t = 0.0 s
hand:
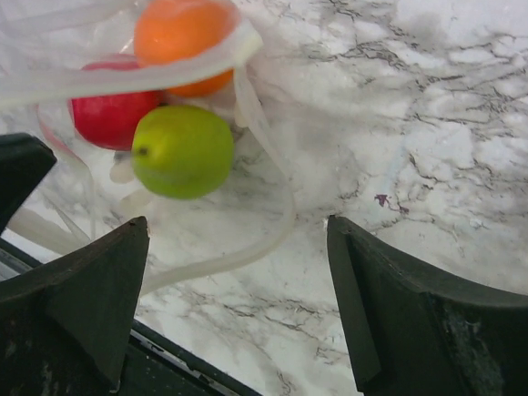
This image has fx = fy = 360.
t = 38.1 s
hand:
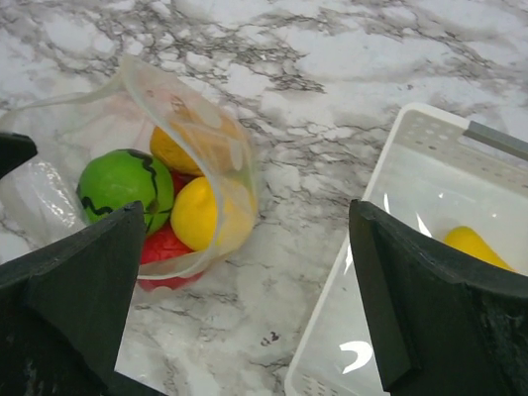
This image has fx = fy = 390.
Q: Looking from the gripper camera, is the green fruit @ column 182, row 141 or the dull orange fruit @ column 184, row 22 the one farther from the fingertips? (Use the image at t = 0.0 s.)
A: The dull orange fruit
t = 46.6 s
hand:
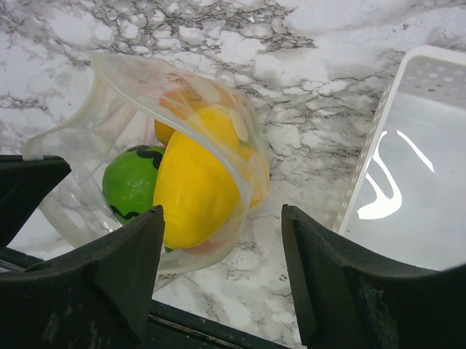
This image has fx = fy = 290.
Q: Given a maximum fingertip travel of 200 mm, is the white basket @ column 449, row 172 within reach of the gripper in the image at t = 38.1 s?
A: No
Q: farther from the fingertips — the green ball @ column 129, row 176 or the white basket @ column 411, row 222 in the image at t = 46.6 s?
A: The white basket
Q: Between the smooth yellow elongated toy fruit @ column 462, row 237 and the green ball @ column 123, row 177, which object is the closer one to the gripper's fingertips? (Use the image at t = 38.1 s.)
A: The green ball
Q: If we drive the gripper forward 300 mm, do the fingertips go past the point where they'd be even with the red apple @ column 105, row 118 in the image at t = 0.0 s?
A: Yes
